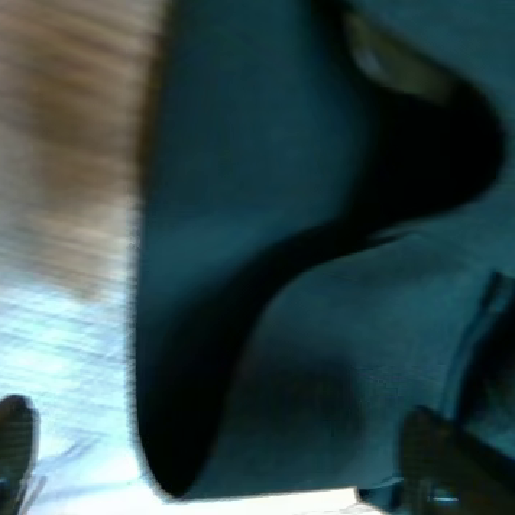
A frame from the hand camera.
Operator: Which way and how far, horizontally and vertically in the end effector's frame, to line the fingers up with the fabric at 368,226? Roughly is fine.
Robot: right by 4 centimeters, up by 3 centimeters
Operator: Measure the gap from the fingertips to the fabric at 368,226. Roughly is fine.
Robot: 6 centimeters
